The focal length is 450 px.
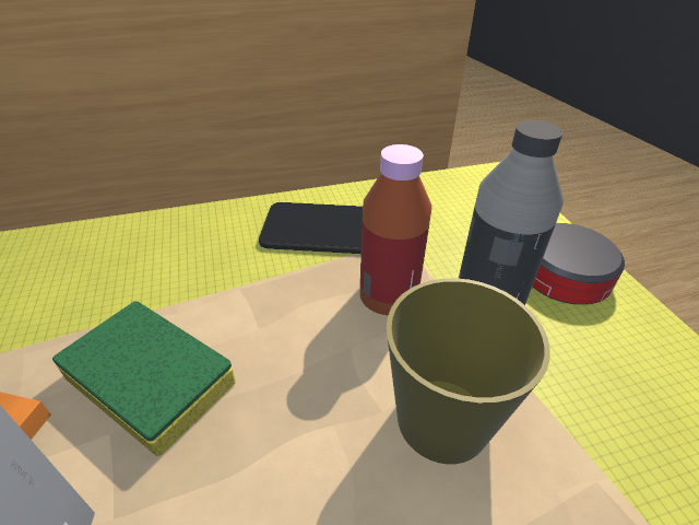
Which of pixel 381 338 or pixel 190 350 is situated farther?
pixel 381 338

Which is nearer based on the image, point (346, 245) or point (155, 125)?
point (346, 245)

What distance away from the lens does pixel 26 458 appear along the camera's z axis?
0.210 m

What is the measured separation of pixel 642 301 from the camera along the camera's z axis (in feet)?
1.351

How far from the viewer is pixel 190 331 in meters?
0.378

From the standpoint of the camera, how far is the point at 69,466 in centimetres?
29.1

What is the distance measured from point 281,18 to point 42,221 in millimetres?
441

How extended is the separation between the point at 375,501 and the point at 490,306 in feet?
0.460

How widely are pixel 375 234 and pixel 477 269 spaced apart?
8.9 cm

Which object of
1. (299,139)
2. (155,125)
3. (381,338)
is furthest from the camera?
(299,139)

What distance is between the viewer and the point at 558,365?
1.169 ft

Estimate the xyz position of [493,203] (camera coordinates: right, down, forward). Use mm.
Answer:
(103, -42, 324)

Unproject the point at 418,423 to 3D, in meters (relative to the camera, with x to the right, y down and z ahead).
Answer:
(0.041, 0.095, 0.268)

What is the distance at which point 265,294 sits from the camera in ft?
1.351

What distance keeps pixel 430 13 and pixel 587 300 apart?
0.445 metres

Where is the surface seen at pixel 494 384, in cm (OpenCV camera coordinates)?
(9.8, 8.2, 30.6)

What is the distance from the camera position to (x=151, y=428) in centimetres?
28.4

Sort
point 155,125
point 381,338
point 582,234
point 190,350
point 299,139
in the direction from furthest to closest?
point 299,139 → point 155,125 → point 582,234 → point 381,338 → point 190,350

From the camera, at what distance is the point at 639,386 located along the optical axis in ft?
1.123

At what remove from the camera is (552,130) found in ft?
0.998

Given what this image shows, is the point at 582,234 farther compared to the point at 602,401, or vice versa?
the point at 582,234

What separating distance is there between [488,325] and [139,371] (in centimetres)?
24.2

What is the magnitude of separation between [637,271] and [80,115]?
186.8 cm
